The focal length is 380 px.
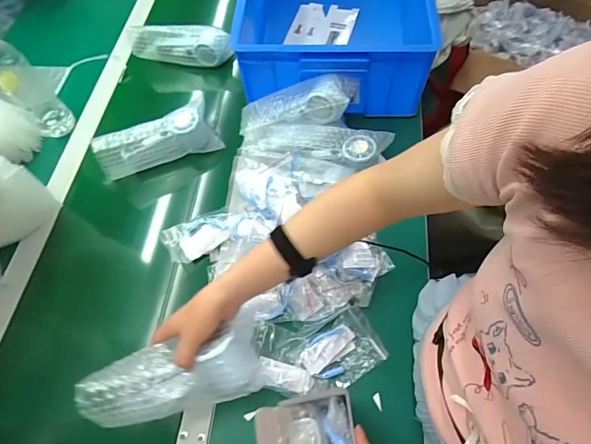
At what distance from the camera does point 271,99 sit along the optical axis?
0.679m

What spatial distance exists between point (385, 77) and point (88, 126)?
739 mm

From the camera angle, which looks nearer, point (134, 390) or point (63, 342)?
point (134, 390)

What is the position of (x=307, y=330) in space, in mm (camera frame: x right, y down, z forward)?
(18, 158, 560)

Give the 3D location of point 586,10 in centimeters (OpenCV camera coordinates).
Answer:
(100.5, -72.8, 129.5)

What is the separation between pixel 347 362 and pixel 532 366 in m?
0.346

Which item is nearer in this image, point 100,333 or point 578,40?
point 100,333

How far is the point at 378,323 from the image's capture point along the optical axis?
56.5 centimetres

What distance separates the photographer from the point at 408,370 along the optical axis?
0.536 meters

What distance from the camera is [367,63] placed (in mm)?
627

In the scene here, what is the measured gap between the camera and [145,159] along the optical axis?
2.283 feet

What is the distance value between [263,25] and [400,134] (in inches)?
18.65

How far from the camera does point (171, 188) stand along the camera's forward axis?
791 mm

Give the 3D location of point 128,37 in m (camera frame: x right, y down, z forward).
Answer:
(-0.351, -0.388, 0.819)

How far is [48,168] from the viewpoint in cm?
79.5

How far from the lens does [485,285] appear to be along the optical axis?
0.264 m

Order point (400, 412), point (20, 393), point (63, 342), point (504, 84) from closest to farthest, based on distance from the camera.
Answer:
point (504, 84) → point (400, 412) → point (20, 393) → point (63, 342)

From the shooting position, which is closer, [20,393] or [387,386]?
[387,386]

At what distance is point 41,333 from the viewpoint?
27.50 inches

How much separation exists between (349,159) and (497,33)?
105.1 centimetres

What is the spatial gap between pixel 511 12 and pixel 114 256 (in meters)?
1.527

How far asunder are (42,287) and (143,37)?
531 millimetres

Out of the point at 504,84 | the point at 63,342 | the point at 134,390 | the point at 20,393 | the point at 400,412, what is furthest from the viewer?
the point at 63,342
